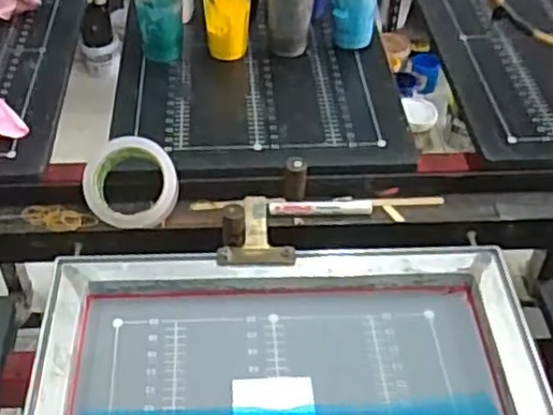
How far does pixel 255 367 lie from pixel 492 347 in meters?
0.228

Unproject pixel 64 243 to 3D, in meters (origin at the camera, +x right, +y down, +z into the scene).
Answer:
(-0.243, 0.042, 0.817)

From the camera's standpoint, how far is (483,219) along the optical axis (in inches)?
33.90

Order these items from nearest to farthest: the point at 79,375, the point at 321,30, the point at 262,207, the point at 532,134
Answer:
1. the point at 79,375
2. the point at 262,207
3. the point at 532,134
4. the point at 321,30

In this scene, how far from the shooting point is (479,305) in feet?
2.464

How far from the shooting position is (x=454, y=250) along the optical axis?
79.9cm

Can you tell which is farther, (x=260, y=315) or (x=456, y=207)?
(x=456, y=207)

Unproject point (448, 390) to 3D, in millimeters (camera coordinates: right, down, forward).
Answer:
(162, 175, 704)

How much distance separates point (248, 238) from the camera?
80.0 centimetres

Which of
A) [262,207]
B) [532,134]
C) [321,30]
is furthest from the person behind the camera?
[321,30]

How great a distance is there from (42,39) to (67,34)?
0.133 feet

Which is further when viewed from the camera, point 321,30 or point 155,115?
point 321,30

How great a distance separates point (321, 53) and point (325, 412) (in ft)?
2.050

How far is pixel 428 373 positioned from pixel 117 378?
30.3 cm

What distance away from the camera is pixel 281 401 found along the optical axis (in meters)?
0.683

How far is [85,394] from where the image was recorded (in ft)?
2.251

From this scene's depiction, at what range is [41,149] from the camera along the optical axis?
37.64 inches

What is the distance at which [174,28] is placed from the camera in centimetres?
108.4

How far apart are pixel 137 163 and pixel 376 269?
0.304 metres

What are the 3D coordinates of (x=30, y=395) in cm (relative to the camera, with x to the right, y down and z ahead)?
(-22.6, 17.3, 64.7)

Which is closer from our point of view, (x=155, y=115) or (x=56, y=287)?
(x=56, y=287)

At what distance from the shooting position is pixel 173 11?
1081mm

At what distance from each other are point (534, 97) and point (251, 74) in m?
0.402
